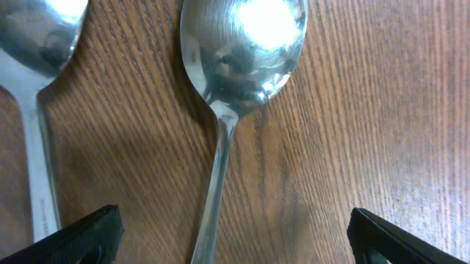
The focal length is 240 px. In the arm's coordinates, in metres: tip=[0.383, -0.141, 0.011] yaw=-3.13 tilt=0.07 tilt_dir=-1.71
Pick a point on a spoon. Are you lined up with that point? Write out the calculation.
Spoon: pixel (242, 34)
Going straight down, the gripper lands at: (232, 189)
Gap right in the picture ≈ 0.004 m
Gap up in the picture ≈ 0.069 m
Picture right, in the arm's axes = (cos(yaw), sin(yaw)) = (cos(-3.13), sin(-3.13)) = (-1.000, -0.012)
Picture up, in the arm's axes = (-sin(yaw), cos(yaw)) = (0.012, -1.000)
Move = gap right × picture right + gap up × picture up = 0.004 × (-1.000, -0.012) + 0.069 × (0.012, -1.000) = (-0.003, -0.069) m
Goal = tip + move = (0.383, -0.141) + (-0.003, -0.069) = (0.380, -0.210) m
Distance to move = √((-0.003)² + (-0.069)²) = 0.069 m
Lined up (within 0.02 m)? 0.069 ≥ 0.02, so no
